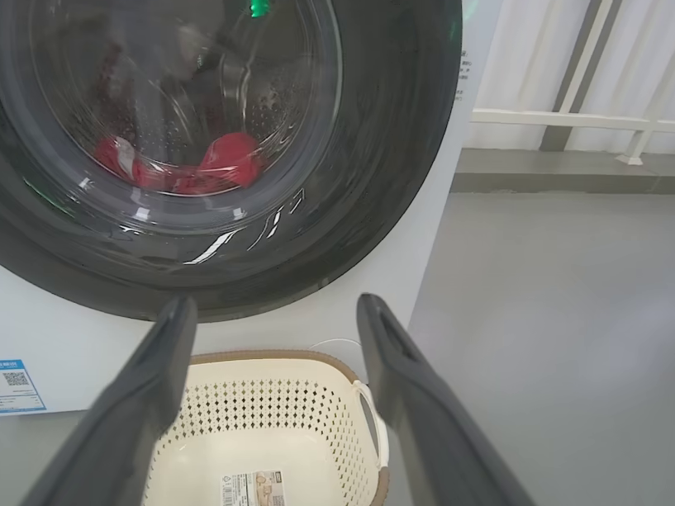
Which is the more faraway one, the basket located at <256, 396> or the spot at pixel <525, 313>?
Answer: My answer is the spot at pixel <525, 313>.
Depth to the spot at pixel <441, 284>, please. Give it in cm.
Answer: I'd say 99.2 cm.
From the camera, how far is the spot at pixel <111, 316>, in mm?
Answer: The camera is 468 mm from the spot at pixel <111, 316>.
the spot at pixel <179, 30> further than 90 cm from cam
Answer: Nope.
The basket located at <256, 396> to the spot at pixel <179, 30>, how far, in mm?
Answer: Around 460 mm.
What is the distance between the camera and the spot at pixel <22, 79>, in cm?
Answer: The camera is 33.9 cm from the spot at pixel <22, 79>.
